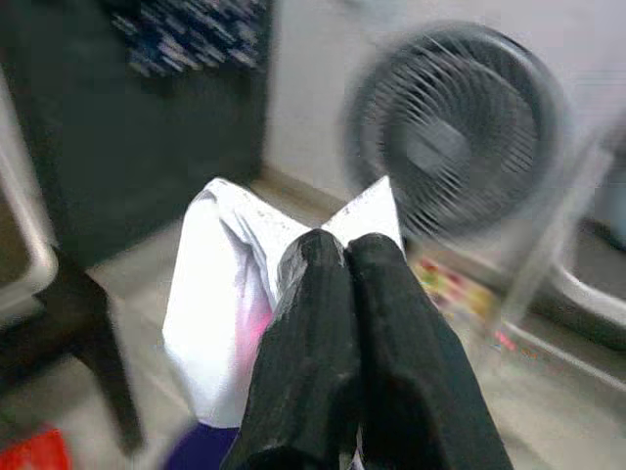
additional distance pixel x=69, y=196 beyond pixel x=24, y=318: 19 inches
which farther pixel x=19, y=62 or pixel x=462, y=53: pixel x=19, y=62
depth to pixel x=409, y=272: 3 inches
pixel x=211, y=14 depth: 40 inches
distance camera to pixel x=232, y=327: 4 inches
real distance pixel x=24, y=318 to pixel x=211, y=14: 34 inches
